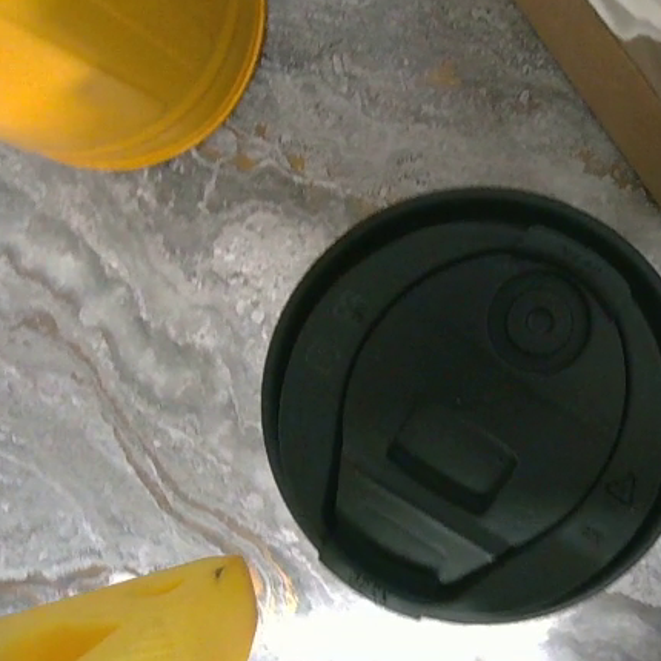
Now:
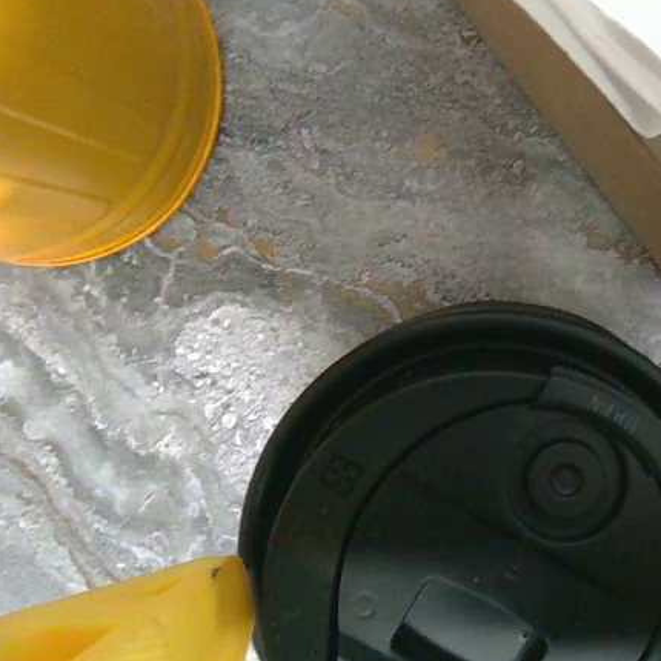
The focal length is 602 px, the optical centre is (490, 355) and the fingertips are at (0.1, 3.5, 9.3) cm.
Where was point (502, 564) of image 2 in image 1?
[482, 390]
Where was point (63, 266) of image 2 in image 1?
[120, 171]
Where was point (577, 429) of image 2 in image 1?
[550, 279]
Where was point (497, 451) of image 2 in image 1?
[482, 298]
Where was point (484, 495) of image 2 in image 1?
[470, 335]
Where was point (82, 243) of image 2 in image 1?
[138, 145]
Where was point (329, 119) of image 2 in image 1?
[358, 47]
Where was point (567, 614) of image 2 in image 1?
[535, 436]
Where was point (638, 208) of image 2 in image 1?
[629, 131]
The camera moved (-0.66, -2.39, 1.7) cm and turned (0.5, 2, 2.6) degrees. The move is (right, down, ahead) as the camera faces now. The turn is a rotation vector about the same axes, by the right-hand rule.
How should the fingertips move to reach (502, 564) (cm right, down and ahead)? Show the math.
Match in image 1: (482, 390)
Lens distortion: small
Without the rotation = (482, 390) rotated by (-0.5, -2, -2.6) degrees = (463, 396)
Parallax in y = 396 - 564 = -168 px
Pixels from centre = 396 - 355 = 41 px
Depth = (focal length * move down - pixels from centre * move ahead) / parallax = (602 * (-2.39) - 41 * 1.7) / (-168) = (-1438.78 - 69.7) / (-168) = -1508.48 / (-168) = 9.0 cm
Right of the camera = (x - centre x) * depth / focal length = (502 - 490) * 9.0 / 602 = 0.2 cm
Down from the camera = (y - centre y) * depth / focal length = (564 - 355) * 9.0 / 602 = 3.1 cm
From the fingertips = (right, down, depth) - fingertips = (0.2, 3.1, 9.0) - (0.1, 3.5, 9.3) = (0.1, -0.4, -0.3) cm
Between the fingers? yes
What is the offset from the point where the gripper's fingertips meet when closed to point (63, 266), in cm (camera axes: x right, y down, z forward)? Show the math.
Match in image 1: (120, 171)
Lens distortion: small
Without the rotation = (120, 171) rotated by (-0.5, -2, -2.6) degrees = (83, 190)
Parallax in y = 190 - 266 = -76 px
Pixels from centre = 190 - 355 = -165 px
Depth = (focal length * move down - pixels from centre * move ahead) / parallax = (602 * (-2.39) - (-165) * 1.7) / (-76) = (-1438.78 - (-280.5)) / (-76) = -1158.28 / (-76) = 15.2 cm
Right of the camera ≈ -10.9 cm
Down from the camera ≈ -2.3 cm
From the fingertips = (right, down, depth) - fingertips = (-10.9, -2.3, 15.2) - (0.1, 3.5, 9.3) = (-11.0, -5.8, 5.9) cm
Between the fingers? no
